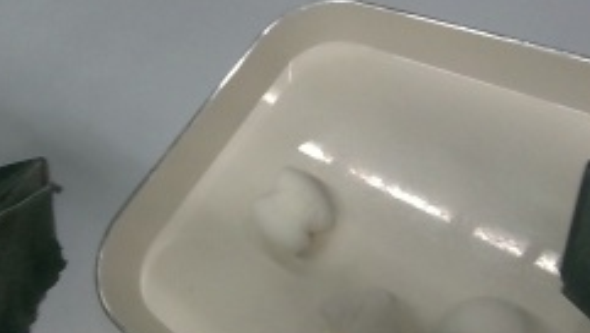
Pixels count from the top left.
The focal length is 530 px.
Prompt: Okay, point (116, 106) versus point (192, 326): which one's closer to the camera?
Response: point (192, 326)

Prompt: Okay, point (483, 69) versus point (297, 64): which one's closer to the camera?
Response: point (483, 69)

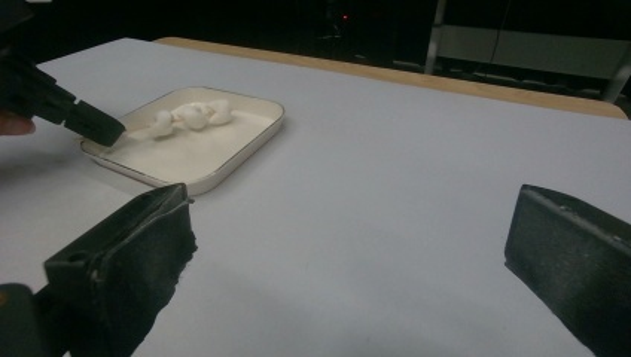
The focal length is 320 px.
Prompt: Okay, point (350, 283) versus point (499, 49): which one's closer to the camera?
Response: point (350, 283)

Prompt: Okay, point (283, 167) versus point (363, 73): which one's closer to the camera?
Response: point (283, 167)

